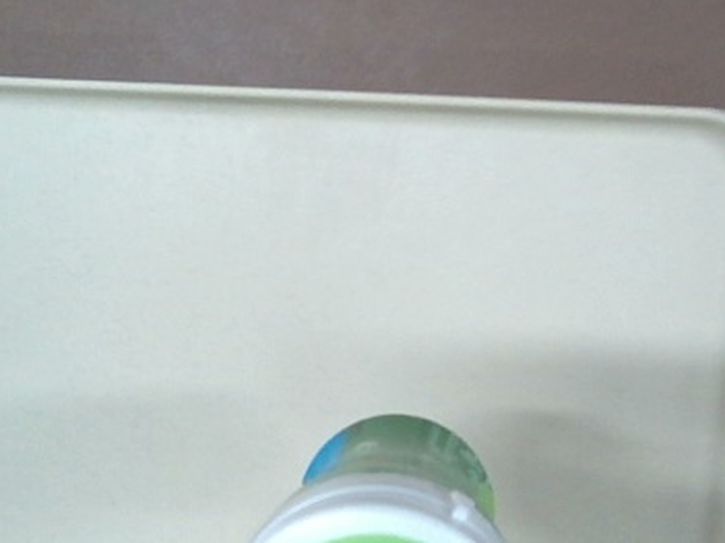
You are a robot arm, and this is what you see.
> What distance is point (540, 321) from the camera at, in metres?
0.309m
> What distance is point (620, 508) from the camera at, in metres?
0.310m
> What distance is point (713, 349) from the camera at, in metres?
0.300m
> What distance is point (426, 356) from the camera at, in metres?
0.317m
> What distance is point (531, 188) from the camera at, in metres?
0.305m
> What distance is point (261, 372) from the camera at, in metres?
0.327m
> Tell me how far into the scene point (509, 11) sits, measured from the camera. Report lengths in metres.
0.303m
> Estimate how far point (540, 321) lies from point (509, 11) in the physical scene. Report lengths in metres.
0.119m
